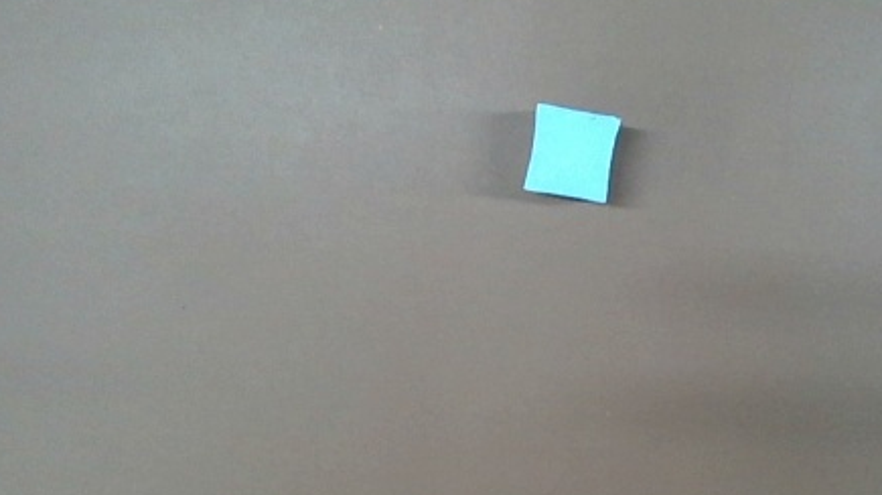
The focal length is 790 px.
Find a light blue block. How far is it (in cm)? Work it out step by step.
Location: (570, 163)
Opposite edges: (565, 195), (579, 111)
Span in pixels = √((579 - 565)² + (195 - 111)²) = 85 px
Real span ≈ 5.7 cm
Distance from the camera = focal length · real span / span in pixels = 790 · 5.7 / 85 = 53.0 cm
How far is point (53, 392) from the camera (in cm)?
63.4
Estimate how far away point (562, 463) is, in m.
0.64
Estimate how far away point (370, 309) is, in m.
0.62
